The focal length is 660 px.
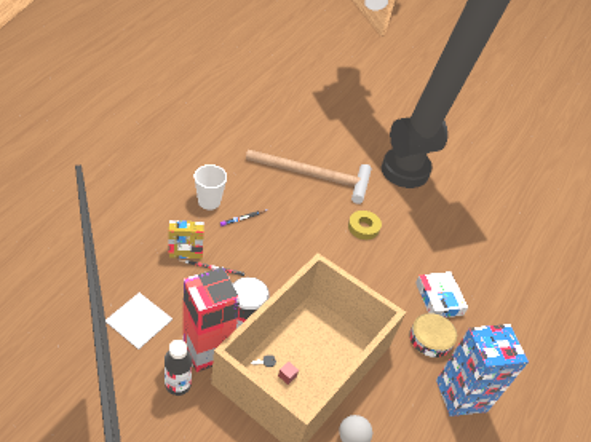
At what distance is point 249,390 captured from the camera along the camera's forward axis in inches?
43.68

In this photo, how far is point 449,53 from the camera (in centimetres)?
135.6

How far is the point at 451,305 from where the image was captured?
136.7 centimetres

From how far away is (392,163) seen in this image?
5.323 ft

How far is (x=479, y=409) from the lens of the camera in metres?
1.231

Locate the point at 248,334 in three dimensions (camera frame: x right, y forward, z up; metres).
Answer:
(-0.085, 1.179, -0.204)

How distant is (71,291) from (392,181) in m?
0.789

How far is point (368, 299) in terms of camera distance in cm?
125.4

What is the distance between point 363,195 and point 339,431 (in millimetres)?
593

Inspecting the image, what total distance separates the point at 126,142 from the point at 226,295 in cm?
67.5

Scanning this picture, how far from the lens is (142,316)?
1273 mm

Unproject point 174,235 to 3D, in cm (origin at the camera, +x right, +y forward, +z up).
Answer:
(-24.5, 133.1, -2.9)

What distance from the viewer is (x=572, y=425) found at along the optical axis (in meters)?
1.257

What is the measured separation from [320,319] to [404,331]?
0.556 feet

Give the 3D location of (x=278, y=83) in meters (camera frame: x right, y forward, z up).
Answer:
(-0.048, 1.836, 0.372)

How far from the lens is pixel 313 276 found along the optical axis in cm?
131.7
